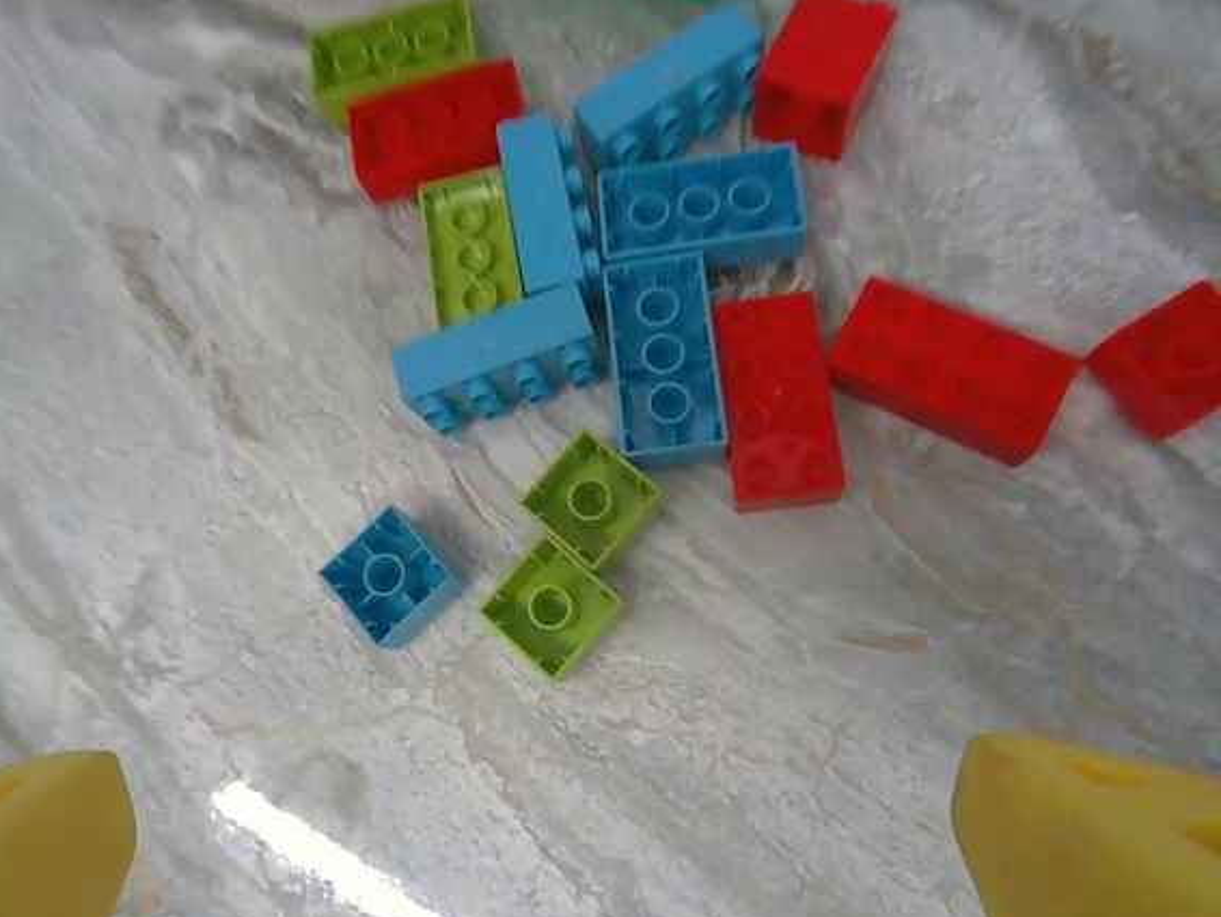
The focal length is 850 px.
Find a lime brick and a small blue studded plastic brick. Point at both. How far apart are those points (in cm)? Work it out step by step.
Lime brick: at (369, 55), depth ≈ 32.1 cm
Small blue studded plastic brick: at (389, 577), depth ≈ 26.9 cm
Offset across the image ≈ 19.4 cm
Depth offset = 32.1 - 26.9 = 5.2 cm
Total distance = √(offset across the image² + depth offset²) = √(19.4² + 5.2²) = 20.1 cm
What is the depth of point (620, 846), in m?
0.25
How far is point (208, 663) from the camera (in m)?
0.29
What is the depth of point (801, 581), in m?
0.26
